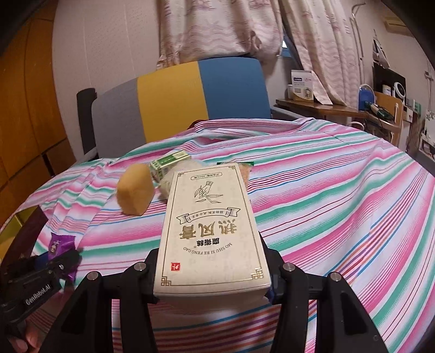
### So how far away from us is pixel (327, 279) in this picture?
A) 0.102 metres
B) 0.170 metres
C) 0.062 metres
C

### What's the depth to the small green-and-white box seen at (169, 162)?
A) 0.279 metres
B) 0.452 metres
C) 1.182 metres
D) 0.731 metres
A

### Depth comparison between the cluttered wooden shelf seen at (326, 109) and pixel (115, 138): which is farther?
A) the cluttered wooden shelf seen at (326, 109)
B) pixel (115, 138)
B

